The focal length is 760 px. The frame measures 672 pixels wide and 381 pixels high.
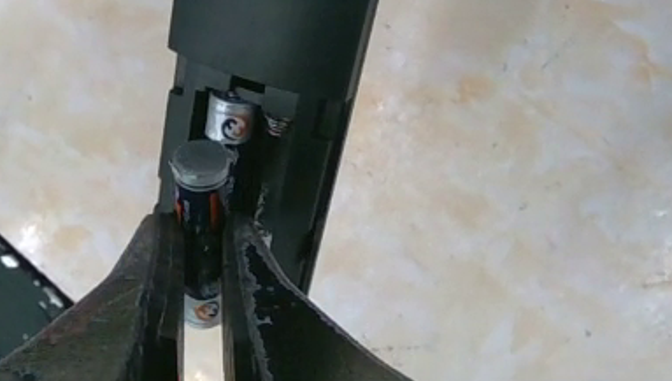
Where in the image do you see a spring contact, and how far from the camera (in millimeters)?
(278, 125), 149 millimeters

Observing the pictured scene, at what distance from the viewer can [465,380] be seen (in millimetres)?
338

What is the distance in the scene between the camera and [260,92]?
0.15 m

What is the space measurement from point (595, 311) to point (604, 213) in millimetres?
39

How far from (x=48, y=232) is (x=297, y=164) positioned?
0.28 m

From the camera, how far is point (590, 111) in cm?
29.7

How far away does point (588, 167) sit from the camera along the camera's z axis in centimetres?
30.2

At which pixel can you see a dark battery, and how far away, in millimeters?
[199,204], 140 millimeters

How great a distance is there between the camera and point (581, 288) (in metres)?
0.31

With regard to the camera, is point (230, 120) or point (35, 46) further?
point (35, 46)

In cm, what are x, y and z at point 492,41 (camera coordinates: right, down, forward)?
(5.9, -5.8, 30.0)

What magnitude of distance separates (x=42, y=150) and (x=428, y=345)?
0.21 metres

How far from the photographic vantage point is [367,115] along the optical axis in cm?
32.1

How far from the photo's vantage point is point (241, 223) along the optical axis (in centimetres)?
13.2

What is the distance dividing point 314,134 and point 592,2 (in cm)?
17.7

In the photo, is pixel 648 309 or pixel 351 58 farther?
pixel 648 309

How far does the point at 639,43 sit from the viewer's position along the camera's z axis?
0.29m

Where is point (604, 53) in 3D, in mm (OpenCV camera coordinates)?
(97, -51, 290)

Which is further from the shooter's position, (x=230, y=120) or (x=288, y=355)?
(x=230, y=120)
